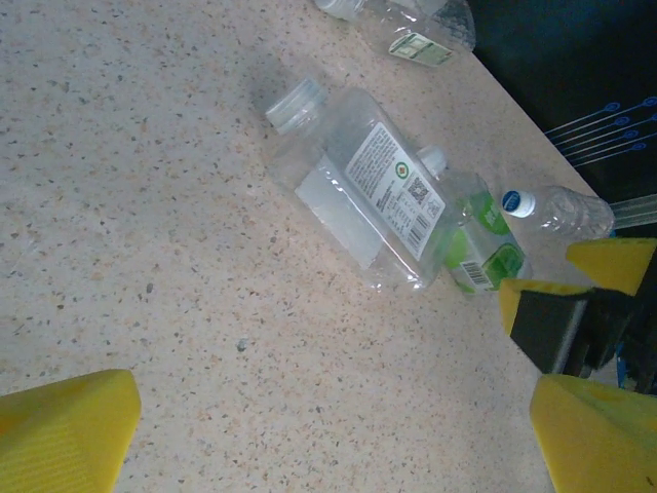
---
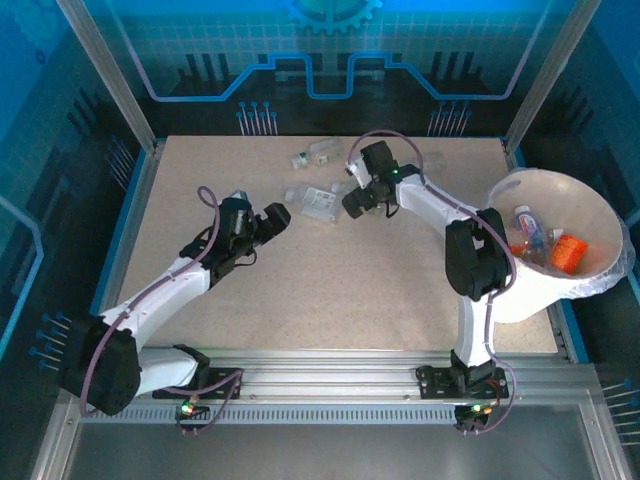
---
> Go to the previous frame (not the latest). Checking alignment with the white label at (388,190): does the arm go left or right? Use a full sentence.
Aligning the TCP with the white label at (388,190) requires a shift to the right.
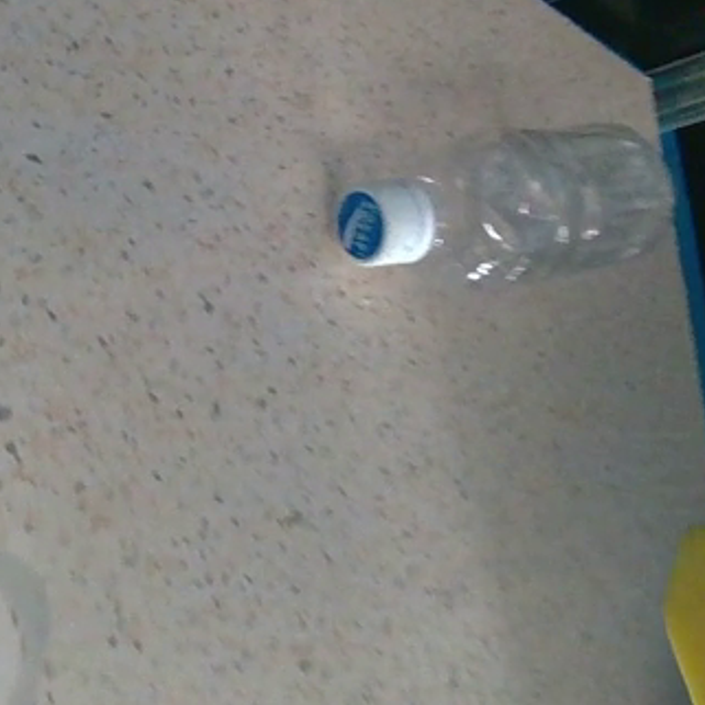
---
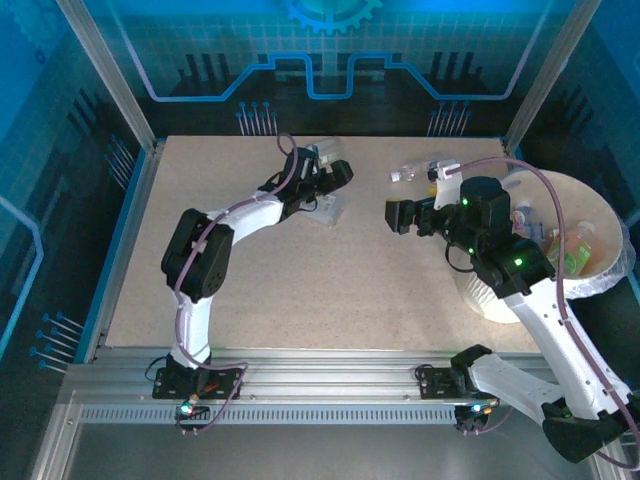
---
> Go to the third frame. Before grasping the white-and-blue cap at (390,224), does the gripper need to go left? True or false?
False.
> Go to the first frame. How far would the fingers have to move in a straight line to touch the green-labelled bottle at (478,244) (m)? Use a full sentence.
The separation between the fingertips and the green-labelled bottle at (478,244) measures 0.278m.
